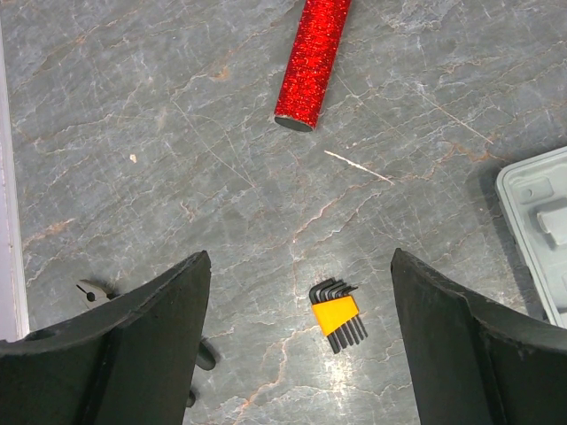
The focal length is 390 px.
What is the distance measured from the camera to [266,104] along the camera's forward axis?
37.2cm

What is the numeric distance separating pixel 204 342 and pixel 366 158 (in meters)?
0.23

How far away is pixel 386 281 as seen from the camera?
32.6cm

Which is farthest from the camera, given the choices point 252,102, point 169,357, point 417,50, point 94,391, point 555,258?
point 252,102

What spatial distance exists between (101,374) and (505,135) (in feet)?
1.11

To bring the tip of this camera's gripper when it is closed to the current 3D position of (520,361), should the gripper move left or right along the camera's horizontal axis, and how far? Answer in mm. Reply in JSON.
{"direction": "right", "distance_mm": 32}

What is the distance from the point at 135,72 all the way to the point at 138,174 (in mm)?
111

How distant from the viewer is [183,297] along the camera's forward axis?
11.6 centimetres

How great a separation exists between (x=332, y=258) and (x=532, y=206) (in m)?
0.17

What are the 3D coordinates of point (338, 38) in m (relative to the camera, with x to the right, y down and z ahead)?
(0.050, -0.155, 0.338)

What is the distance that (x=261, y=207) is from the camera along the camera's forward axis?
362mm

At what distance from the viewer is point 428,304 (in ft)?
0.34

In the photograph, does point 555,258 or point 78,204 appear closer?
point 555,258

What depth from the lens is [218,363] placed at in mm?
359

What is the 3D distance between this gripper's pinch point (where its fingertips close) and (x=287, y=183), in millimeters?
214

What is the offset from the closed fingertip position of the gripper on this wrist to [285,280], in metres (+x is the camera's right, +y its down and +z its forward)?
(-0.005, 0.043, 0.201)

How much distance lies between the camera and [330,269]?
34.0 cm

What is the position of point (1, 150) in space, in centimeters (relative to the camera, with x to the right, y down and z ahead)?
(-34.7, -7.6, 49.2)

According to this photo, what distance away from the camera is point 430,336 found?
10.2cm

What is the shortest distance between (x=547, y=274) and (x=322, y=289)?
182 millimetres

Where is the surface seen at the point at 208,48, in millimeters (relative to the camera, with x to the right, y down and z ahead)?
(-75, -167, 394)

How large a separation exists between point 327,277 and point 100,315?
10.49 inches

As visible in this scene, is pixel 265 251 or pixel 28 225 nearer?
pixel 265 251

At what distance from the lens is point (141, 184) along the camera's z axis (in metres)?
0.40

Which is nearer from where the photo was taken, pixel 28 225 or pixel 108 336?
pixel 108 336

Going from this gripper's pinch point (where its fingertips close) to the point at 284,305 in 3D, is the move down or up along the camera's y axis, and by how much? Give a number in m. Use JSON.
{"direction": "down", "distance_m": 0.065}

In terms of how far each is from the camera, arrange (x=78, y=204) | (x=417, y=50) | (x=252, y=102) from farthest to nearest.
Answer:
(x=78, y=204), (x=252, y=102), (x=417, y=50)
